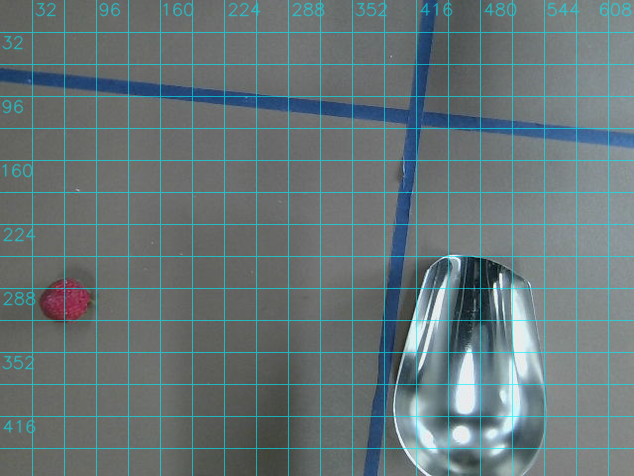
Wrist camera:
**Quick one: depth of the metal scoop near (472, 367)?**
Roughly 12.3 inches.

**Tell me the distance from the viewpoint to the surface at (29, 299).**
Depth: 13.5 inches.

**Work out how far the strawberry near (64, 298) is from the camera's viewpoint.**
About 12.5 inches from the camera.

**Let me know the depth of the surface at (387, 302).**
Depth: 13.0 inches.

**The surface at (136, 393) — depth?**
Close to 13.4 inches.

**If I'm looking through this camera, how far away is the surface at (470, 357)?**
Roughly 12.3 inches.

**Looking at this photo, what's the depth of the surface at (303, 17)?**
It's 12.9 inches away.

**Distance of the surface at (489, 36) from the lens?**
Approximately 12.7 inches.

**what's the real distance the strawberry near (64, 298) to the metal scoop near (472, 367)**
11.2 inches or so.

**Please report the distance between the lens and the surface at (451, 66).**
12.8 inches from the camera.

